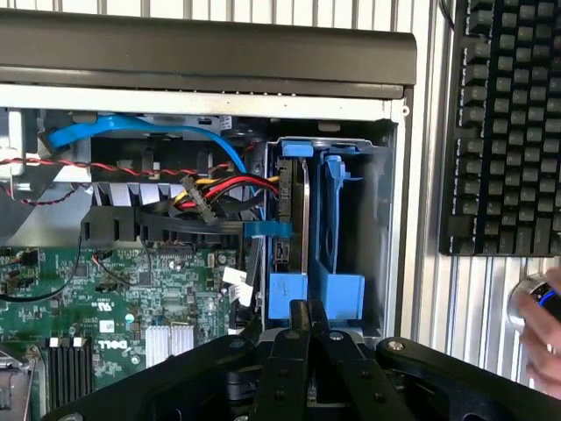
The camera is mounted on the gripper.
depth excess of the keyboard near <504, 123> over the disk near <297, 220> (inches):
4.8
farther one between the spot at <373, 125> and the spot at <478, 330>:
spot at <478, 330>
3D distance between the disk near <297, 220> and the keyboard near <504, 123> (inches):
9.8
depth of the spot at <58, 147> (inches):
7.6
